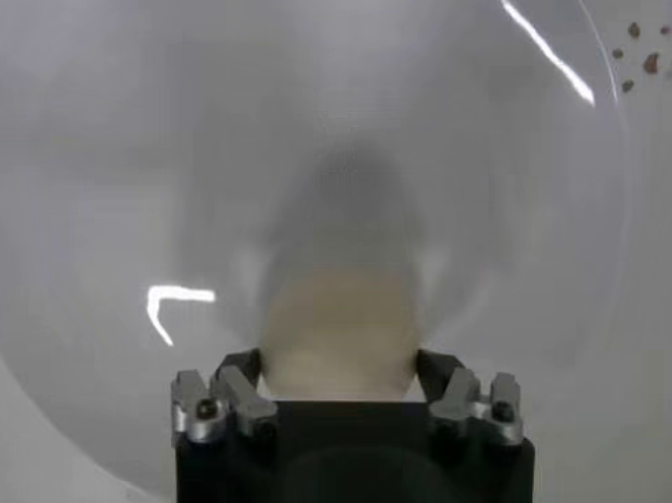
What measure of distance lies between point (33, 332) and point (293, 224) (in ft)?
0.442

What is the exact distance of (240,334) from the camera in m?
0.232

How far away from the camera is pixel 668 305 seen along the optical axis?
10.69 inches

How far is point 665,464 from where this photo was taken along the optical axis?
0.932ft

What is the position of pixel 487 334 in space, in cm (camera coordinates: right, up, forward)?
(8.3, -4.5, 25.0)

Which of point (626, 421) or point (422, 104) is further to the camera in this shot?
point (626, 421)

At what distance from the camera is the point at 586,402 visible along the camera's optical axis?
0.888ft

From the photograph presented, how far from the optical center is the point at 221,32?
0.214 meters

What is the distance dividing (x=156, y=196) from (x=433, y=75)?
15.0 centimetres

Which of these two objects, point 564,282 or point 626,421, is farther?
point 626,421

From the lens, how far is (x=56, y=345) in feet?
0.697

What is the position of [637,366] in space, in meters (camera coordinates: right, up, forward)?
(0.178, -0.069, 0.273)

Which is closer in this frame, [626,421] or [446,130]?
[446,130]

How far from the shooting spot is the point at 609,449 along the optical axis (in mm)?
277

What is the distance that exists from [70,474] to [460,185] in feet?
0.826

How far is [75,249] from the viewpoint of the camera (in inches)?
8.36

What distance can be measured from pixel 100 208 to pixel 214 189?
0.055 meters

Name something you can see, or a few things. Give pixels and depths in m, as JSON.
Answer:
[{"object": "white plate", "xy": [81, 205], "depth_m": 0.211}]
